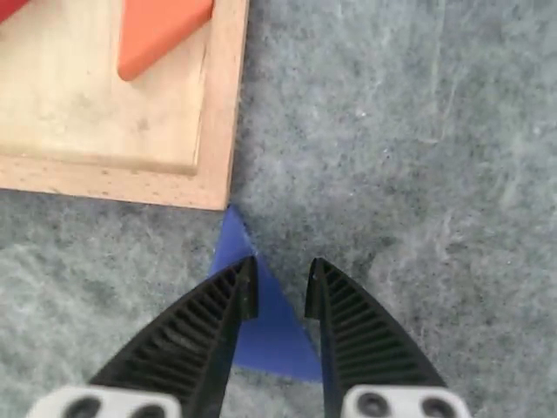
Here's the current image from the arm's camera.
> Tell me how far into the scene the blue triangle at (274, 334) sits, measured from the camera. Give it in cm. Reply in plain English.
The distance from the camera to the blue triangle at (274, 334) is 12.9 cm.
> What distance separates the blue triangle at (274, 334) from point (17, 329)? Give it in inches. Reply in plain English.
A straight line from the blue triangle at (274, 334) to point (17, 329) would be 3.4 in long.
